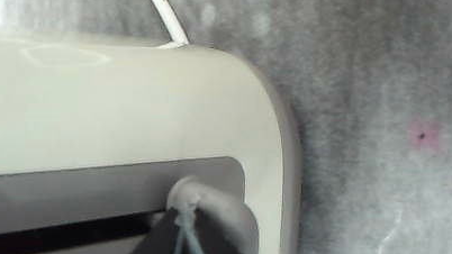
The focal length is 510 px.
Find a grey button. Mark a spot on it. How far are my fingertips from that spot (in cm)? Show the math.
Where the fingertips would meet: pixel (195, 217), depth ≈ 13.4 cm
Grey button: pixel (223, 202), depth ≈ 14.4 cm
Forward = object depth - fingertip depth = 14.4 - 13.4 = 1.0 cm
Right of the fingertips ≈ 0.8 cm
Down from the fingertips ≈ -0.2 cm
Straight-line distance = sqrt(forward^2 + right^2 + down^2) = sqrt(1.0^2 + 0.8^2 + (-0.2)^2) = 1.3 cm
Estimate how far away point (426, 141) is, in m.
0.165
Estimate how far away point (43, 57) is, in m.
0.146
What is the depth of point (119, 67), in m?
0.158
